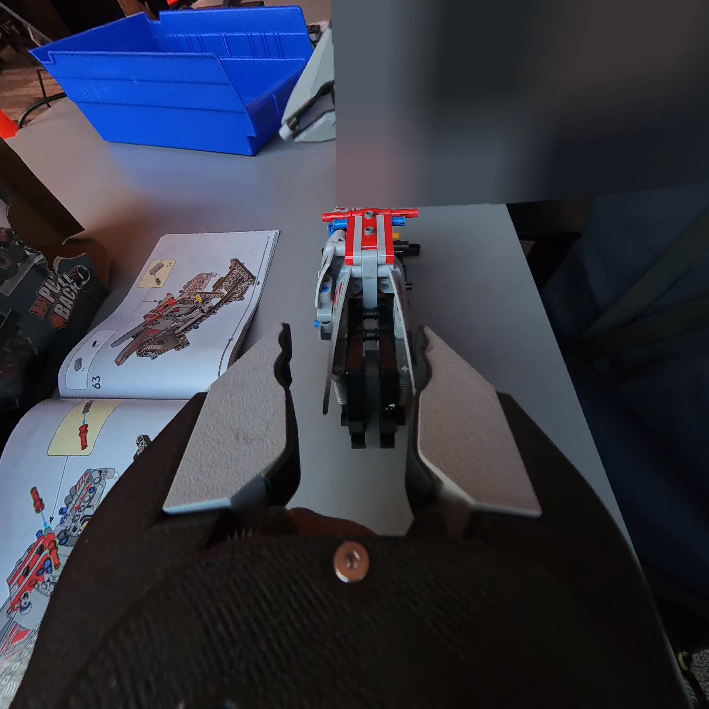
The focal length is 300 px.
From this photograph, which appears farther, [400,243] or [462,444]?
[400,243]

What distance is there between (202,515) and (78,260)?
27.5 cm

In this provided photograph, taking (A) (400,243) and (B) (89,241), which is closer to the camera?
(A) (400,243)

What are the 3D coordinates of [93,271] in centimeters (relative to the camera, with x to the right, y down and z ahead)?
(-22.1, -7.0, 25.3)

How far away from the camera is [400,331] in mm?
149

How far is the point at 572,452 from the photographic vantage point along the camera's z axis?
17.8 centimetres

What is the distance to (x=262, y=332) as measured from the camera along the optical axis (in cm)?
24.3

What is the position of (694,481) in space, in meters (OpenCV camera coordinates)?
(0.198, 0.074, 0.173)

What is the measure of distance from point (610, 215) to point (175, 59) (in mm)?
453

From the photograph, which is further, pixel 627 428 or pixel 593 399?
pixel 593 399

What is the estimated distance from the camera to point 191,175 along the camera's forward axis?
1.266 ft

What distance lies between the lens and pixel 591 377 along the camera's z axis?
227 mm

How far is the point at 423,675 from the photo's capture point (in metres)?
0.039

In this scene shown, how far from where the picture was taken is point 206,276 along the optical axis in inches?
11.06

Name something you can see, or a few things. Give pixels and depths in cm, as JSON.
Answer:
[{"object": "open instruction booklet", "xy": [173, 318], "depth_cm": 24.9}, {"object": "dark lego box", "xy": [38, 299], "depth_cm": 21.6}, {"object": "grey table", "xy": [199, 192], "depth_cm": 36.3}, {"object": "blue bin", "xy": [180, 76], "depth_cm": 33.5}, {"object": "half-built lego vehicle", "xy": [366, 326], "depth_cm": 15.6}]

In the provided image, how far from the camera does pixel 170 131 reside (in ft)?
1.324

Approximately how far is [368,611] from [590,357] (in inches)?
10.29

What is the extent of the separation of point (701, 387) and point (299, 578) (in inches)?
9.26
